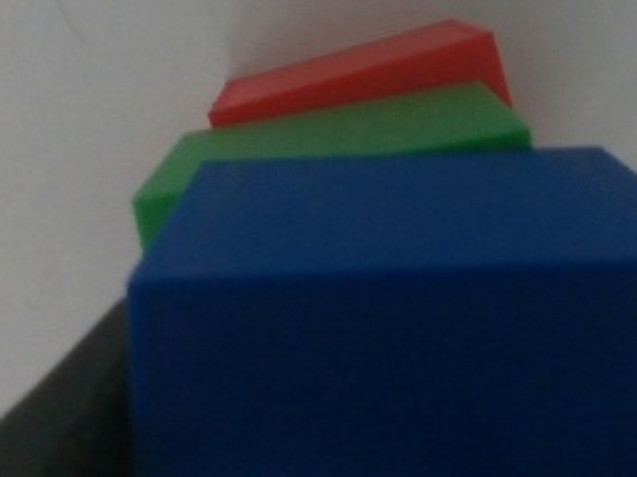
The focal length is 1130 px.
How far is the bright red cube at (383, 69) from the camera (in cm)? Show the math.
Actual size ≈ 5.5 cm
Opposite edges: (225, 82), (499, 60)
Apparent size = √((499 - 225)² + (82 - 60)²) = 275 px
Distance from the camera = focal length × actual size / apparent size = 1130 × 5.5 / 275 = 22.6 cm
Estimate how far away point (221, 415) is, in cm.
9.2
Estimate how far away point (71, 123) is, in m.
0.230
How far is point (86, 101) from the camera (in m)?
0.229
